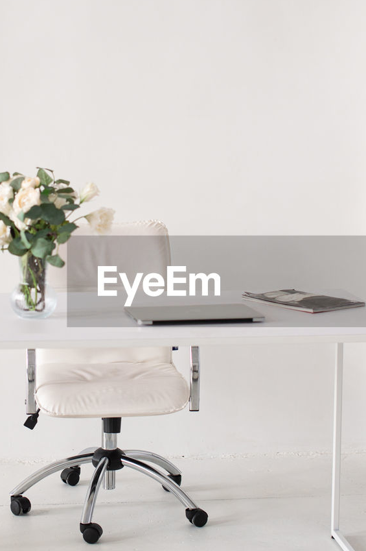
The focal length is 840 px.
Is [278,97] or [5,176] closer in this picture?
[5,176]

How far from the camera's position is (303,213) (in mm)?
3511

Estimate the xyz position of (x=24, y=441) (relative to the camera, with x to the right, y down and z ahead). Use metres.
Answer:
(-0.66, 0.69, 3.47)

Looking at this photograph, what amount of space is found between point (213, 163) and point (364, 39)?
79cm

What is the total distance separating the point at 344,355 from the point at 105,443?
125 centimetres

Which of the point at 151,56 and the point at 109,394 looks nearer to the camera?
the point at 109,394

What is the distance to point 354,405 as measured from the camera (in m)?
3.66

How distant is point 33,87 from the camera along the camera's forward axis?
3.28 metres

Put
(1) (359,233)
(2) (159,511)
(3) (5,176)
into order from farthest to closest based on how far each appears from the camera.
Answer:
(1) (359,233) → (2) (159,511) → (3) (5,176)

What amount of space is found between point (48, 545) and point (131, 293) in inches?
34.4

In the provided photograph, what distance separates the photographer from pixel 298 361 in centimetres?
359

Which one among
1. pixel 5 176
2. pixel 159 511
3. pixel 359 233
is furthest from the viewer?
pixel 359 233

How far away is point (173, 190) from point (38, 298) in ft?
3.84

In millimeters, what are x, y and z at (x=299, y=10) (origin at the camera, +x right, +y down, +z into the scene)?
(467, -1061, 3390)

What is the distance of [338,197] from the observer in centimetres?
353

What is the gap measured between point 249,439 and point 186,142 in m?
1.28

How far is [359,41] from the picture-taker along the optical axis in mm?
3448

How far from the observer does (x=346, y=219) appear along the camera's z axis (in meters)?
3.54

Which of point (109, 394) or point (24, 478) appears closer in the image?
point (109, 394)

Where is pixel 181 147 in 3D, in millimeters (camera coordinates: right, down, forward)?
(-8, -516, 3393)

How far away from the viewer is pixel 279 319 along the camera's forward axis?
2.42 meters

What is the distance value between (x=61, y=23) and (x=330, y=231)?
1.38m

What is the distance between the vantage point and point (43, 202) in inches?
88.0
